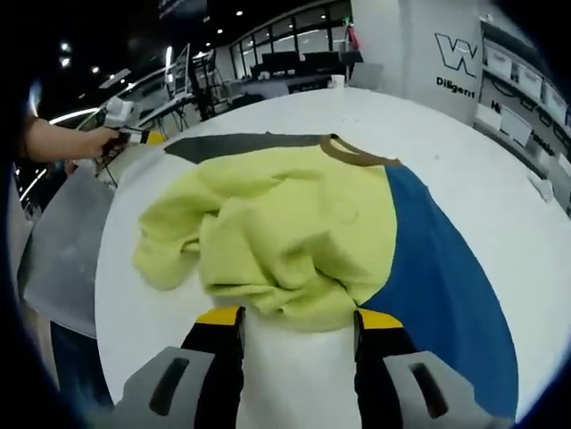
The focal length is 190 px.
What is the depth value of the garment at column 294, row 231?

10.8 centimeters

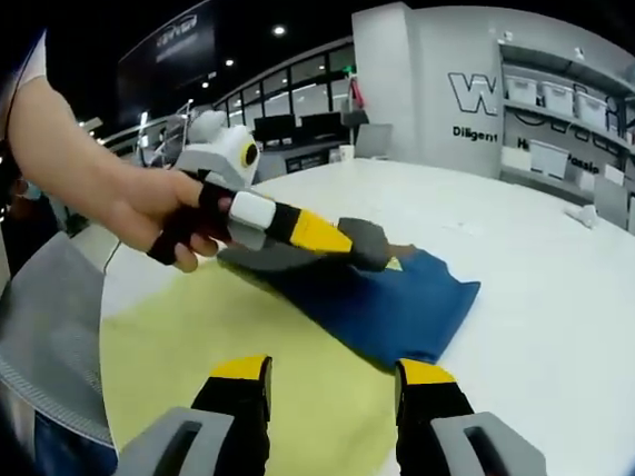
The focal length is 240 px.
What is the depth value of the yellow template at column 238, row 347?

20.6 centimeters

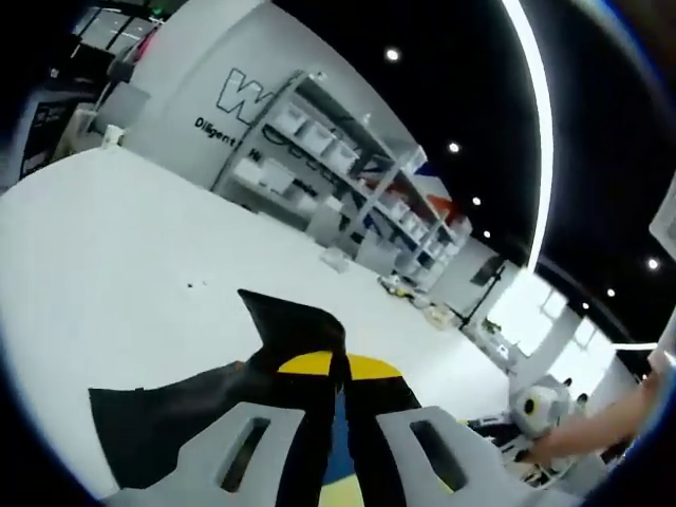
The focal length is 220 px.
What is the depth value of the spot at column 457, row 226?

467.1 centimeters

